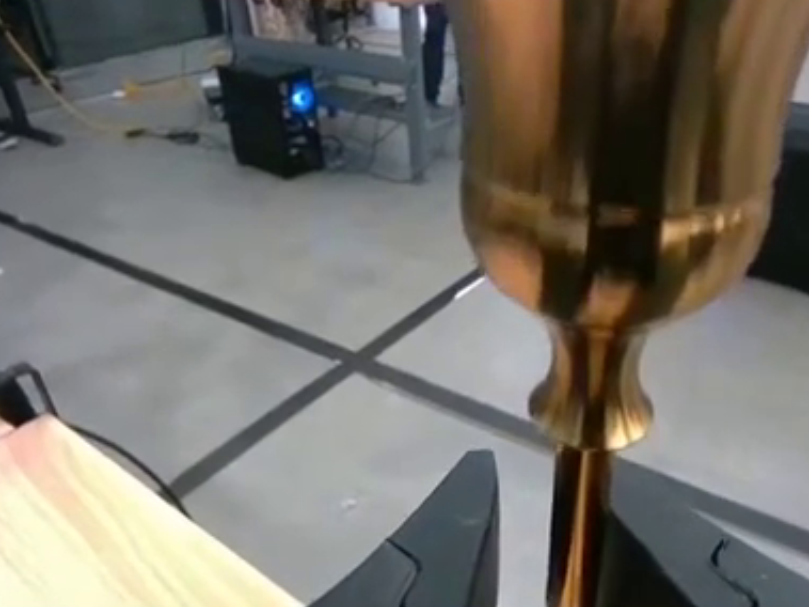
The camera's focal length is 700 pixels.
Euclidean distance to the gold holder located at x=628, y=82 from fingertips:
6.8 cm
